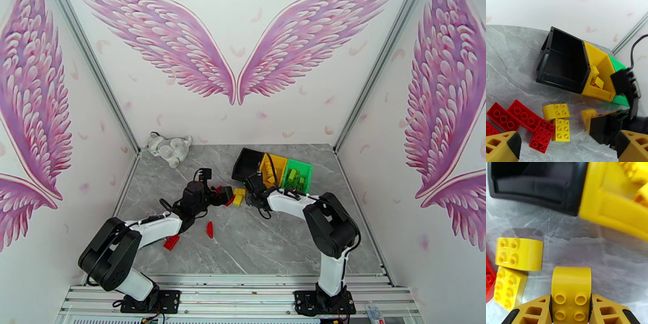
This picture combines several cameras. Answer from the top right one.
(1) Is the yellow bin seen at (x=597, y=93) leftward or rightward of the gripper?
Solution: Measured against the claw, the yellow bin seen at (x=597, y=93) lies right.
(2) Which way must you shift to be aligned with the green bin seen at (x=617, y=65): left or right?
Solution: The green bin seen at (x=617, y=65) lies to the gripper's right.
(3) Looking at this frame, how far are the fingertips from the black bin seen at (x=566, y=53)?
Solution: Right now, the black bin seen at (x=566, y=53) is 33.5 centimeters from the gripper tips.
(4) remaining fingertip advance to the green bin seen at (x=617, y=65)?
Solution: In the pointing direction, the distance still to close between the jaws and the green bin seen at (x=617, y=65) is 36.8 centimeters.
